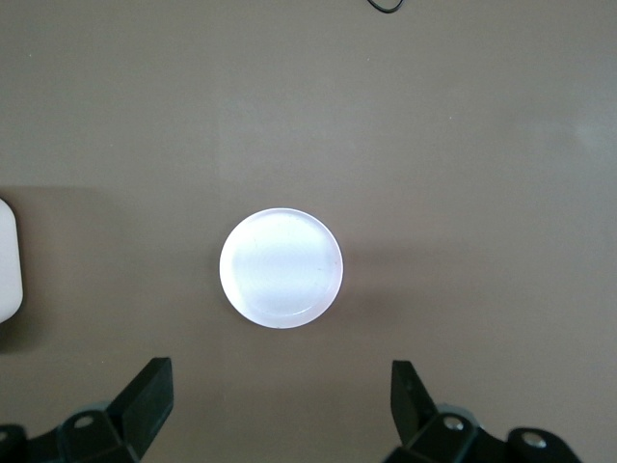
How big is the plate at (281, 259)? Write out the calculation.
Real span ≈ 18.5 cm
Edge pixels: (220, 268), (342, 268)
Span in the image = 342 − 220 = 122 px
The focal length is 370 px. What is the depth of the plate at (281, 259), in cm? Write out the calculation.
Depth = focal length × real span / span in the image = 370 × 18.5 / 122 = 56.1 cm
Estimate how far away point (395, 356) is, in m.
0.60
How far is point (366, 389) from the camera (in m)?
0.61
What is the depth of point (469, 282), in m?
0.59
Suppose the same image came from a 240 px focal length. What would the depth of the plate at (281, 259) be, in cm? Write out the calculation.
Depth = focal length × real span / span in the image = 240 × 18.5 / 122 = 36.4 cm
